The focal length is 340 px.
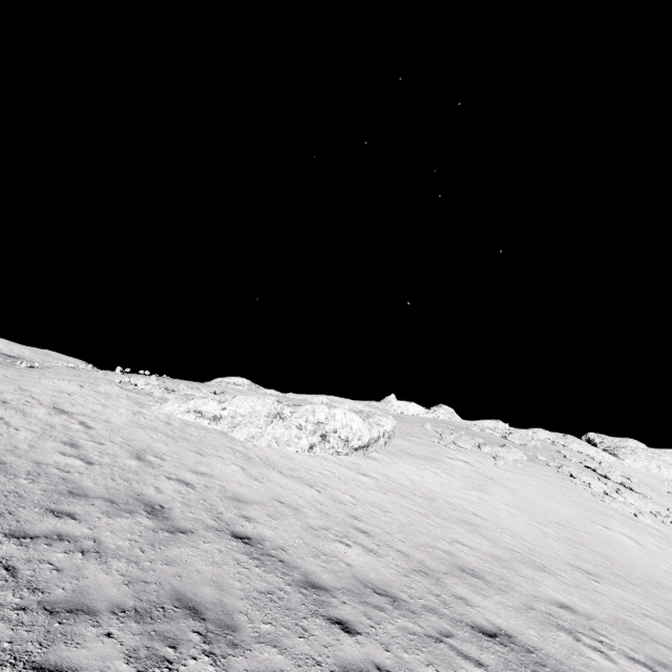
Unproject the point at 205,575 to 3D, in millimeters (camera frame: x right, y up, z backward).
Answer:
(-2360, -4332, -6066)

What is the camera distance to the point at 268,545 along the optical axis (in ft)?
26.5

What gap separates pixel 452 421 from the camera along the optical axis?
137 ft

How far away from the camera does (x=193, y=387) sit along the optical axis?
23.7 meters

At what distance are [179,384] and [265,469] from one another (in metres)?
14.7

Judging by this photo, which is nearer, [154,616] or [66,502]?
[154,616]

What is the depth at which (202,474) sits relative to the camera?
11469 mm

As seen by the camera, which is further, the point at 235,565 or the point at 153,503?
the point at 153,503

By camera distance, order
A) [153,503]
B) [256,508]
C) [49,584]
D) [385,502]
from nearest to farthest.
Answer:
1. [49,584]
2. [153,503]
3. [256,508]
4. [385,502]

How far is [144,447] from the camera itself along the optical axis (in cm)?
1246

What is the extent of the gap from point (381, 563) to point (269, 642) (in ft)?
15.5

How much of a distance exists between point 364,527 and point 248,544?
4.55 metres

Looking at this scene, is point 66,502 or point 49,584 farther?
point 66,502

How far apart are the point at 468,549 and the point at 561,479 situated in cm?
1921

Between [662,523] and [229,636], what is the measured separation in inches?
1222

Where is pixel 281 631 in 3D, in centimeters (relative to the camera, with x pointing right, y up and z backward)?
(-84, -459, -522)

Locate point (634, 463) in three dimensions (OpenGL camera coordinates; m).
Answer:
(52.73, -22.52, -59.31)

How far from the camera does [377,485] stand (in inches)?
620

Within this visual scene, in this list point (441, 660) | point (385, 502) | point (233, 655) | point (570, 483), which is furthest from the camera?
point (570, 483)

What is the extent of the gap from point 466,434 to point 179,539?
31608mm

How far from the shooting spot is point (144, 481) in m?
9.59

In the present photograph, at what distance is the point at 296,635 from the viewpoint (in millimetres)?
5230

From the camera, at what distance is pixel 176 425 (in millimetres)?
16516
